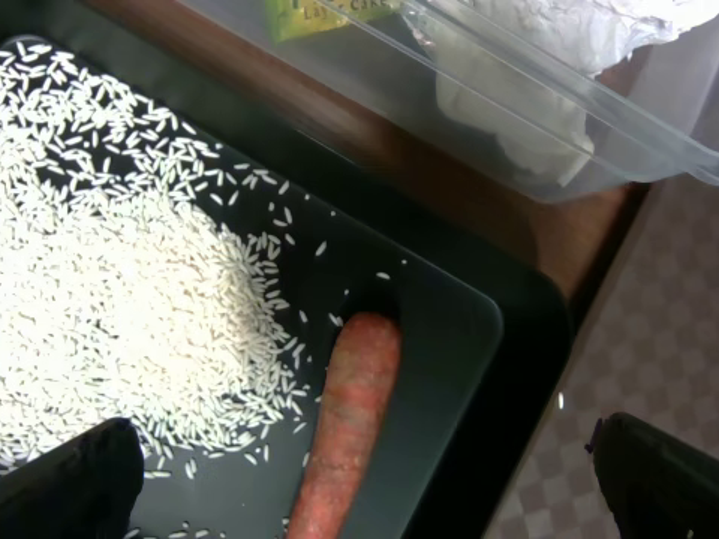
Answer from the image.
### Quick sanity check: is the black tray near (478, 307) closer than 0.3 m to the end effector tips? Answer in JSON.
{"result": true}

